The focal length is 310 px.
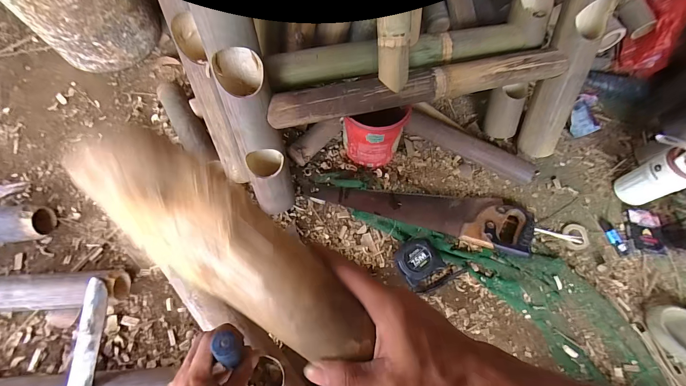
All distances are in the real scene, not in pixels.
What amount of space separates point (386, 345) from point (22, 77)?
1134 millimetres

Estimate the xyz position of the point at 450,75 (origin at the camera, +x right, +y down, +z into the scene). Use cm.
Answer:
(19.3, -21.2, 55.1)

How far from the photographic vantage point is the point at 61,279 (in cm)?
55.7

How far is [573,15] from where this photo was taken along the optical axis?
1.756ft

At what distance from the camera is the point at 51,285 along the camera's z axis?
0.547m

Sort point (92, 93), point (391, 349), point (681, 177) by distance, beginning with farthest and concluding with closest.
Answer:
point (92, 93) → point (681, 177) → point (391, 349)

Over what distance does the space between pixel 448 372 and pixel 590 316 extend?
0.586 m

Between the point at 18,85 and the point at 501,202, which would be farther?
the point at 18,85

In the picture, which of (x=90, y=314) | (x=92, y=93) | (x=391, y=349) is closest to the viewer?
(x=391, y=349)

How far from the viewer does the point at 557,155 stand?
0.758 meters

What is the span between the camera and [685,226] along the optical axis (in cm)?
63.1

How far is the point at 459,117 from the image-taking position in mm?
794

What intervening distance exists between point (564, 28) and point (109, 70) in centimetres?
104.4

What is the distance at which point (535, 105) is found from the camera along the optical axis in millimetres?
663

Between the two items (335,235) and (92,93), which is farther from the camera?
(92,93)

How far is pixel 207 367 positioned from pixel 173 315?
0.343 m

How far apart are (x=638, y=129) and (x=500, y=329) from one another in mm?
636

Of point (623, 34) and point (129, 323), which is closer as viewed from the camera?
point (129, 323)

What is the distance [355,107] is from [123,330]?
0.610 meters

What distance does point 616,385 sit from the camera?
0.567m

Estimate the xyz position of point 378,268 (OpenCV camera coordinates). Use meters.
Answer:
(0.074, 0.160, 0.644)

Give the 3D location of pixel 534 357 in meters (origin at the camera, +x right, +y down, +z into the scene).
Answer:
(0.367, 0.317, 0.587)

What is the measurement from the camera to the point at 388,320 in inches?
8.83
